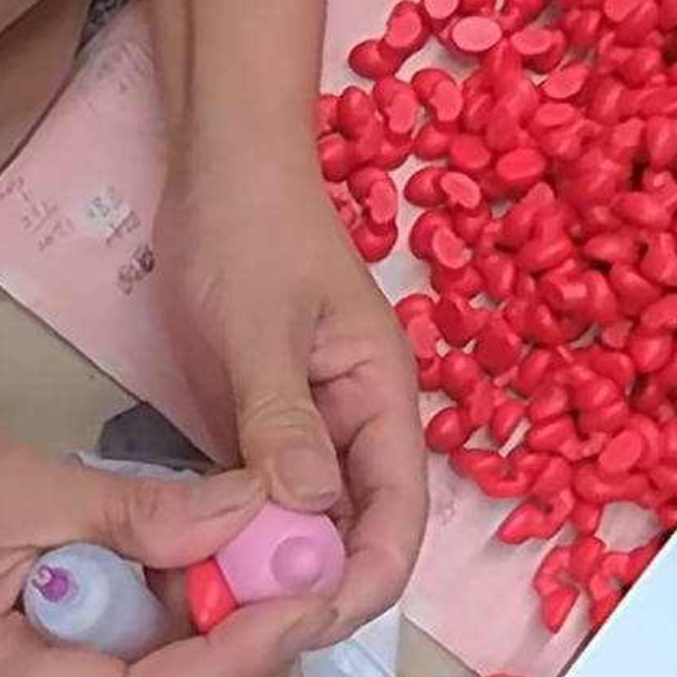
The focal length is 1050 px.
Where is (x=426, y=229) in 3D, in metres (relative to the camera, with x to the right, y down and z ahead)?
(0.029, -0.036, 0.354)

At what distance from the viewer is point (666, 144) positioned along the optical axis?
0.336 metres

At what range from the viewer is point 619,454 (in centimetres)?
32.7

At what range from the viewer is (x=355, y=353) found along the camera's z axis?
0.270 m

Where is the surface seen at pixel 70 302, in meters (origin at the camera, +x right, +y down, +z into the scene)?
(-0.088, -0.012, 0.340)

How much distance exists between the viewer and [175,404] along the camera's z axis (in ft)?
1.104

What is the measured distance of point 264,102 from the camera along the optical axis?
0.974ft

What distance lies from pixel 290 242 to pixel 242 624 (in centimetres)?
9.8

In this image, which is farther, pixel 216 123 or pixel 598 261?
pixel 598 261

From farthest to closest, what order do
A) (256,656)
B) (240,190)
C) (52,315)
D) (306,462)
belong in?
(52,315) > (240,190) > (306,462) > (256,656)

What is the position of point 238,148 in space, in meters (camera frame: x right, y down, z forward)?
(-0.027, -0.051, 0.284)

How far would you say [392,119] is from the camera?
35.6cm

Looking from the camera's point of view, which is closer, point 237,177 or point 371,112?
point 237,177

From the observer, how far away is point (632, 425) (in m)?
0.333

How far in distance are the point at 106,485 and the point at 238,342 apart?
0.048 m

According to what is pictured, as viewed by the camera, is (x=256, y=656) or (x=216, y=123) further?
(x=216, y=123)

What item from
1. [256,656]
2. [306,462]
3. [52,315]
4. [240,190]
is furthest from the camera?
[52,315]

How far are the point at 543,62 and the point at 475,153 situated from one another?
1.80 inches

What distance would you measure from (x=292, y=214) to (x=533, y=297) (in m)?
0.108

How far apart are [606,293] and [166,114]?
157mm

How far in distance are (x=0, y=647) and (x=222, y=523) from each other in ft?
0.173

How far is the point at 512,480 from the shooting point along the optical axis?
33.8 cm

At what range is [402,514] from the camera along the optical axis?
253 mm
